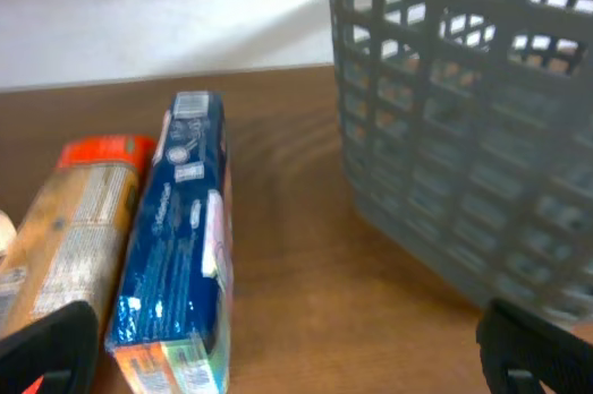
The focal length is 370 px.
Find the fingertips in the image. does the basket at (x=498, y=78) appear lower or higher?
The basket at (x=498, y=78) is higher in the image.
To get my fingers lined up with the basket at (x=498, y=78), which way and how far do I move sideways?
I'd say 8.6 centimeters to the right.
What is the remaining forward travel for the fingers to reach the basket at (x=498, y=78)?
9.2 centimeters from the fingertips.
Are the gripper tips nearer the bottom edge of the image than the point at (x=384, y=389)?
No.
